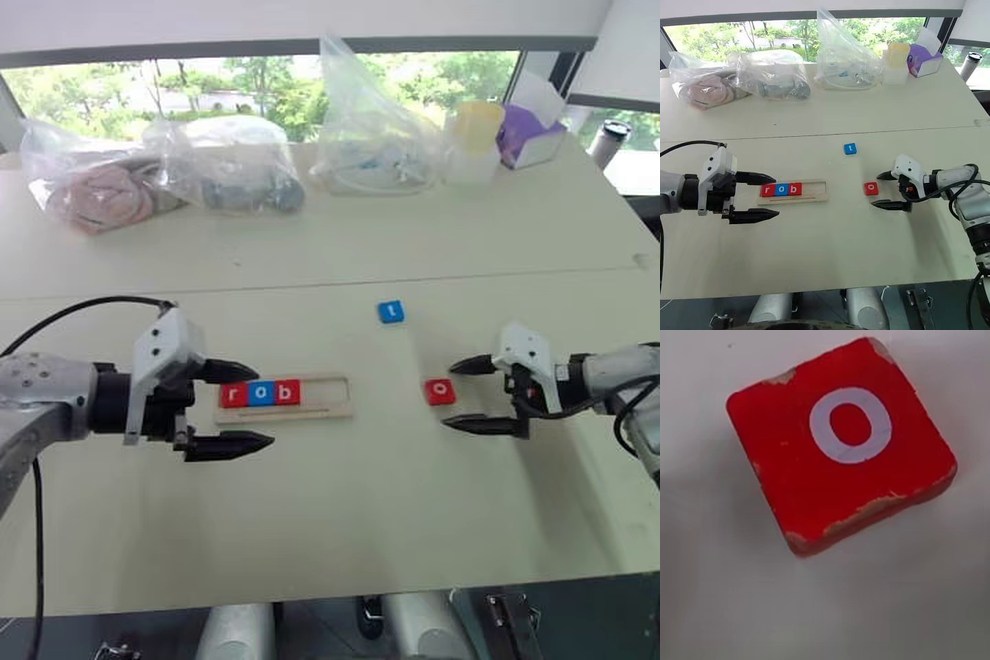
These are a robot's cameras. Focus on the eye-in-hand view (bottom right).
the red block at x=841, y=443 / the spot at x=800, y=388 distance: 13mm
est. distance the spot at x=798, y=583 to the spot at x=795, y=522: 13mm
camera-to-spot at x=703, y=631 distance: 99mm
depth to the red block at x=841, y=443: 100mm
